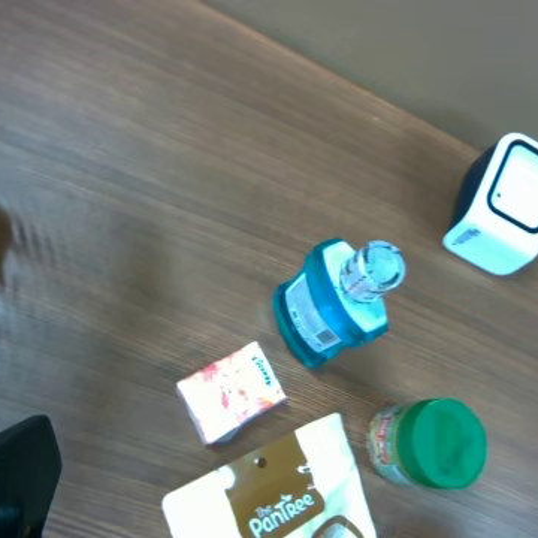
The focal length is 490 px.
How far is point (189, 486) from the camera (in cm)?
35.3
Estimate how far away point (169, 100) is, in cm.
48.6
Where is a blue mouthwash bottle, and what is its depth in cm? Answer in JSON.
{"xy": [328, 304], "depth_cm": 33.0}
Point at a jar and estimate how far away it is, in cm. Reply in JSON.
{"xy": [428, 434], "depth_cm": 36.0}
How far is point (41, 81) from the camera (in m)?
0.450
